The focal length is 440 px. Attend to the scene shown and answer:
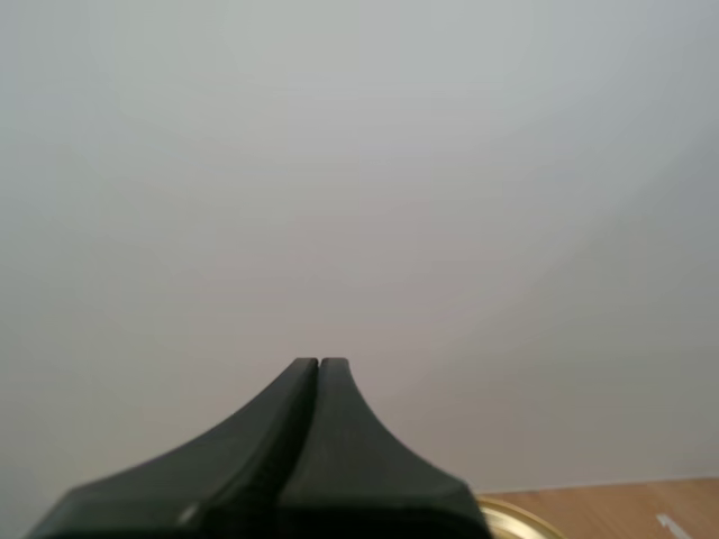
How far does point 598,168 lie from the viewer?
465mm

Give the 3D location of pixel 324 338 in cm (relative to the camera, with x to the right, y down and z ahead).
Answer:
(-4.7, 7.6, 47.8)

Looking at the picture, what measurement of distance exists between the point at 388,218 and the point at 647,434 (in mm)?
388

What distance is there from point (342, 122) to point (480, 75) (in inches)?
5.98

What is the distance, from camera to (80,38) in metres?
0.433

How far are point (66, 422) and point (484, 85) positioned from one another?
584 mm

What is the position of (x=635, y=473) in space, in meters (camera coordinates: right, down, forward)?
(0.310, 0.238, 0.501)

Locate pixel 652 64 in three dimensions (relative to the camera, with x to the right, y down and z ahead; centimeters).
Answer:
(30.1, -21.6, 45.6)

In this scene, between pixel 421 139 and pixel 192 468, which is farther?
pixel 421 139

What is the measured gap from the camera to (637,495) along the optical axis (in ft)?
1.563

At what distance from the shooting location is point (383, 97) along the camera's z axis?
45.2cm

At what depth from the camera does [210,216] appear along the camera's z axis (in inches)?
18.11

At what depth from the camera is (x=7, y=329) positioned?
1.533 feet

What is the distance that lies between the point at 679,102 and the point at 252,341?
1.723 ft

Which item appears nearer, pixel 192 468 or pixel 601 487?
pixel 192 468

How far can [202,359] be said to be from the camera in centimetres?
47.7

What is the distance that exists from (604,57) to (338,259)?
352 millimetres

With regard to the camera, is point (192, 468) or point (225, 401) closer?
point (192, 468)

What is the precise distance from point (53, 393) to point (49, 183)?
0.229m

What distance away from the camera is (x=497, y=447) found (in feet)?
1.624

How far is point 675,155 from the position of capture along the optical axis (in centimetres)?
46.6
